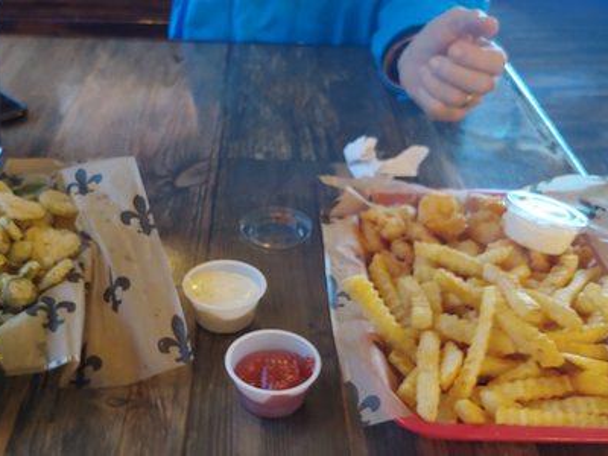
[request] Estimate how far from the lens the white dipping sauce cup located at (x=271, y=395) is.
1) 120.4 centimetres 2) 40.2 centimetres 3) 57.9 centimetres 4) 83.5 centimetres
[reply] 3)
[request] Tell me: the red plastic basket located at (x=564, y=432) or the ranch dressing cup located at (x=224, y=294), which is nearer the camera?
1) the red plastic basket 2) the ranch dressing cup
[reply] 1)
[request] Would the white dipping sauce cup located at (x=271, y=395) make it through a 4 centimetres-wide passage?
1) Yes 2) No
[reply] 2)
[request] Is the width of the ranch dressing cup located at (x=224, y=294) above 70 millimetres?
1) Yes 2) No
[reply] 2)
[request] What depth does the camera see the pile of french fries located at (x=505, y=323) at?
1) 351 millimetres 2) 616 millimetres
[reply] 2)
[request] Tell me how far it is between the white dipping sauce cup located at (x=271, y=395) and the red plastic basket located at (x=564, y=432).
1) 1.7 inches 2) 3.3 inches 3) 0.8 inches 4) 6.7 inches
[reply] 4)
